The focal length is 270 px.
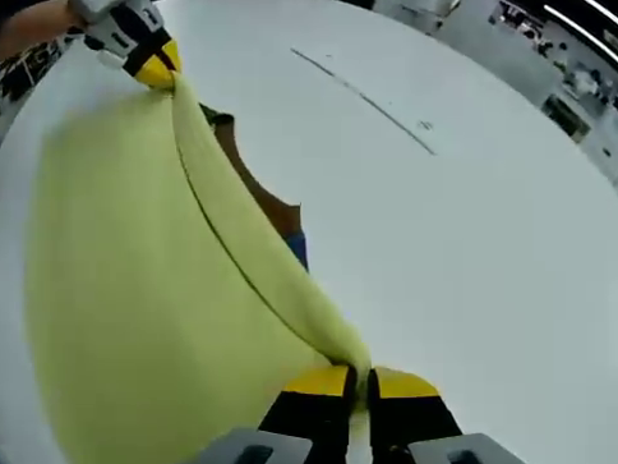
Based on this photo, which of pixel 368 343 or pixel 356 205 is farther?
pixel 356 205

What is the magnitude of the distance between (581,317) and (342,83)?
36.7cm

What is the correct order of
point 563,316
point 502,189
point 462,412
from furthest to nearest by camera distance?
point 502,189 → point 563,316 → point 462,412

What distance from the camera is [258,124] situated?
0.22 metres

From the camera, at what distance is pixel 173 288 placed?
5.04 inches

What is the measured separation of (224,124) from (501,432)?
0.30 m

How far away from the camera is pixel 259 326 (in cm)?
12.4

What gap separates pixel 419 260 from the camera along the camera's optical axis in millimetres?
161

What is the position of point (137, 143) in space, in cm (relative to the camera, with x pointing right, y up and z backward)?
(-14.8, 7.4, -18.7)

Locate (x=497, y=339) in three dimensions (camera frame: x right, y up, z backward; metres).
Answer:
(0.117, -0.069, -0.132)

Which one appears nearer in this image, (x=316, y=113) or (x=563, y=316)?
(x=563, y=316)

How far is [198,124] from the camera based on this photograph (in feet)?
0.63

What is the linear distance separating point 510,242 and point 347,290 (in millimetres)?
152

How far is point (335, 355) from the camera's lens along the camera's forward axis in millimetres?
115

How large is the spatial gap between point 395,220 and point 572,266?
0.21m

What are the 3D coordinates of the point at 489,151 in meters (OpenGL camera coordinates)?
(0.211, 0.100, -0.261)

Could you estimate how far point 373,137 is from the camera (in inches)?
9.14

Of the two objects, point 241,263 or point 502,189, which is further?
point 502,189

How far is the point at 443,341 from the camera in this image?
13.0cm

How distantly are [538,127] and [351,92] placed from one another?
1.439 feet

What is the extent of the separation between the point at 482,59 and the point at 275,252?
36.33 inches

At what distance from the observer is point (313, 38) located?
41.0cm

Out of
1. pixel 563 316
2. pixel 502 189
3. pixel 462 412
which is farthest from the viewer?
pixel 502 189
